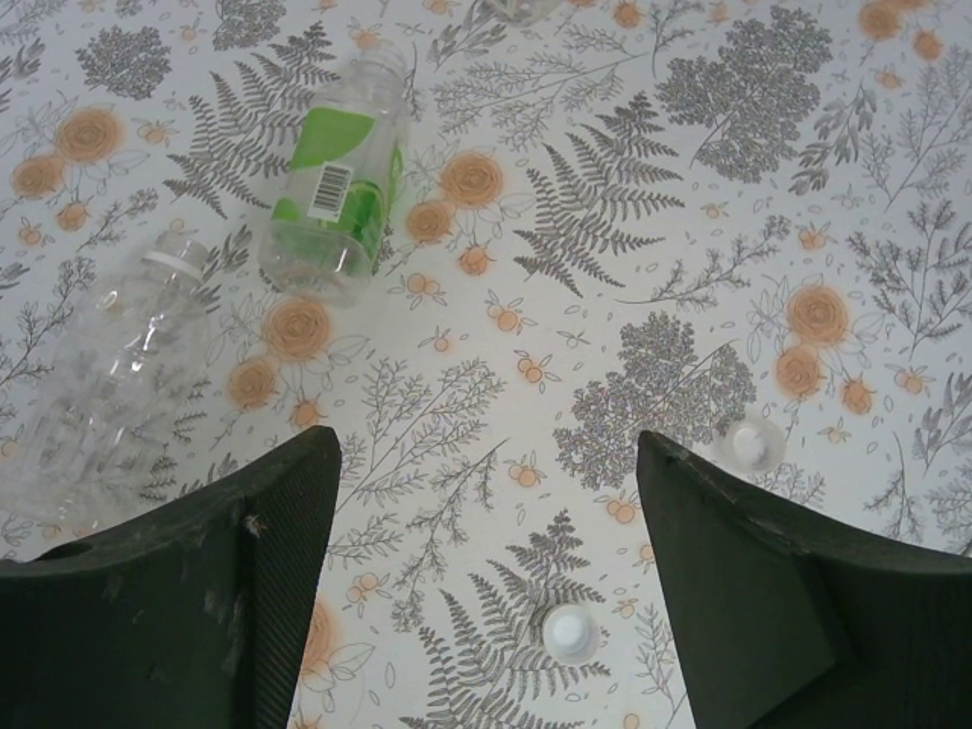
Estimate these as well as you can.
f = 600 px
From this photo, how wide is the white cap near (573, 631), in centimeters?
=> 3.0 cm
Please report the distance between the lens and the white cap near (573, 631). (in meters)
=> 0.324 m
